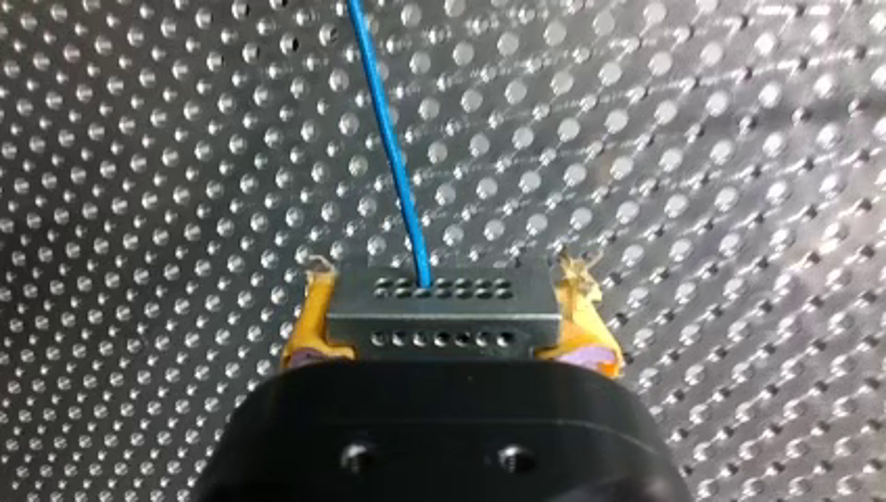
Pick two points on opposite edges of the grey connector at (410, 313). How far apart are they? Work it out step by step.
Actual size ~ 4.3 cm
Endpoints: (324, 318), (556, 305)
Apparent size = sqrt((556 - 324)**2 + (318 - 305)**2) = 232 px
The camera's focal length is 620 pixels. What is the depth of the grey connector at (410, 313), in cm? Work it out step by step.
Depth = focal length * actual size / apparent size = 620 * 4.3 / 232 = 11.5 cm
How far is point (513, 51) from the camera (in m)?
0.270
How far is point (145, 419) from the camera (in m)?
0.378
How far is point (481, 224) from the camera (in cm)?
29.4
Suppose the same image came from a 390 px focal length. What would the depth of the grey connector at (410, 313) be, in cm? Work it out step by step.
Depth = focal length * actual size / apparent size = 390 * 4.3 / 232 = 7.2 cm
